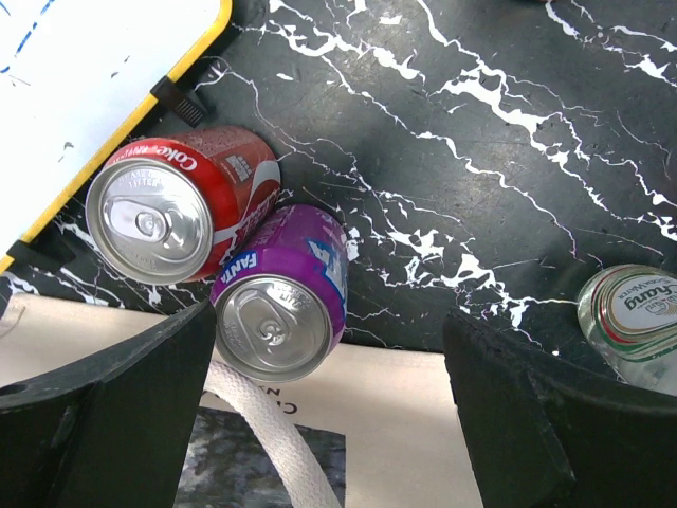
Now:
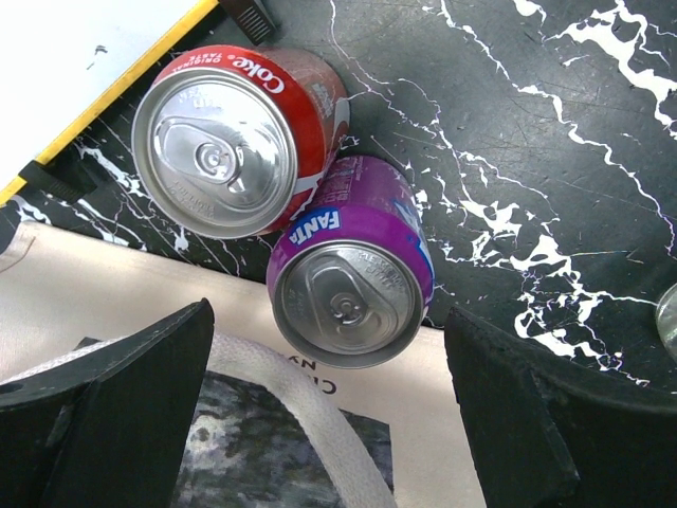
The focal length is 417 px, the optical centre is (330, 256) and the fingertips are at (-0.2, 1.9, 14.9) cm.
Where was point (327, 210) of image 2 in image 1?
[248, 253]
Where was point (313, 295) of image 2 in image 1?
[243, 323]
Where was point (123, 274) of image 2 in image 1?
[105, 331]
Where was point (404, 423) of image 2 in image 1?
[358, 432]
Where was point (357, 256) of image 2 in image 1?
[272, 286]
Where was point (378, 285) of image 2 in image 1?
[292, 309]
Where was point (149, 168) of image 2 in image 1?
[103, 237]
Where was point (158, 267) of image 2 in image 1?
[136, 321]
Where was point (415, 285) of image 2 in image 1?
[321, 305]
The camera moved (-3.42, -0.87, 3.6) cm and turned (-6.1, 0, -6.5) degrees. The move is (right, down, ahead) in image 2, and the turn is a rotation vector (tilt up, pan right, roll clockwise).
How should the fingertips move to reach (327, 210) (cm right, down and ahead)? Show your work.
In image 1: (248, 253)
Lens distortion: small
Corrected for the turn = (248, 253) rotated by (6.1, 0, 6.5) degrees = (251, 199)
Disparity in x = 251 - 327 = -76 px
Pixels from centre = 251 - 330 = -79 px
Depth = (focal length · move right - pixels from centre · move ahead) / disparity = (417 · (-3.42) - (-79) · 3.6) / (-76) = (-1426.14 - (-284.4)) / (-76) = -1141.74 / (-76) = 15.0 cm
Right of the camera = (x - centre x) · depth / focal length = (327 - 330) · 15.0 / 417 = -0.1 cm
Down from the camera = (y - centre y) · depth / focal length = (210 - 256) · 15.0 / 417 = -1.7 cm
From the fingertips = (right, down, depth) - fingertips = (-0.1, -1.7, 15.0) - (-0.2, 1.9, 14.9) = (0.1, -3.6, 0.1) cm
Between the fingers? no
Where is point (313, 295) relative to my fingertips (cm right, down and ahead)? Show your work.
In image 1: (243, 323)
Lens distortion: small
Corrected for the turn = (243, 323) rotated by (6.1, 0, 6.5) degrees = (239, 268)
Disparity in x = 239 - 313 = -74 px
Pixels from centre = 239 - 330 = -91 px
Depth = (focal length · move right - pixels from centre · move ahead) / disparity = (417 · (-3.42) - (-91) · 3.6) / (-74) = (-1426.14 - (-327.6)) / (-74) = -1098.54 / (-74) = 14.8 cm
Right of the camera = (x - centre x) · depth / focal length = (313 - 330) · 14.8 / 417 = -0.6 cm
Down from the camera = (y - centre y) · depth / focal length = (295 - 256) · 14.8 / 417 = 1.4 cm
From the fingertips = (right, down, depth) - fingertips = (-0.6, 1.4, 14.8) - (-0.2, 1.9, 14.9) = (-0.4, -0.5, -0.1) cm
Between the fingers? yes
